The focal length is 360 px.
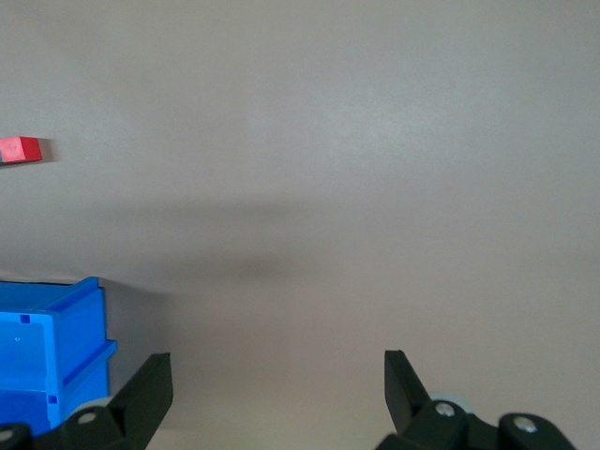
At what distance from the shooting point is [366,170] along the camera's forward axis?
0.561 meters

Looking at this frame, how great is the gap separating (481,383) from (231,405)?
441 millimetres

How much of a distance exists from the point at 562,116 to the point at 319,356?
535 millimetres

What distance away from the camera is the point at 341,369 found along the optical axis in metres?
0.627

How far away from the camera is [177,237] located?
0.596m

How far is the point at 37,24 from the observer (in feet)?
1.782

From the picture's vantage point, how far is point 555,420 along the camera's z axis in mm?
625

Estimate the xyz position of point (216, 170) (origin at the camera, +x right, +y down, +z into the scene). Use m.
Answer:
(-0.136, -0.089, 0.572)

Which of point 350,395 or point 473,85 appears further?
point 350,395

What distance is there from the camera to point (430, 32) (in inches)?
20.46

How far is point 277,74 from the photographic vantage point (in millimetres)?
540

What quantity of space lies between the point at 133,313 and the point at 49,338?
0.152 meters

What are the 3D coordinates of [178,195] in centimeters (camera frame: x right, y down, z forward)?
(-19.9, -5.0, 58.2)

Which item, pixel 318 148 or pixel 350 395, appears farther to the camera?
pixel 350 395

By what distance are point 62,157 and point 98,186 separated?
0.073 meters

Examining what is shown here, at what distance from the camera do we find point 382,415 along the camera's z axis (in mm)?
640

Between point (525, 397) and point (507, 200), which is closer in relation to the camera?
point (507, 200)

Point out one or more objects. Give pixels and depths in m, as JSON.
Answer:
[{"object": "red cube", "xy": [22, 149], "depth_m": 0.544}]
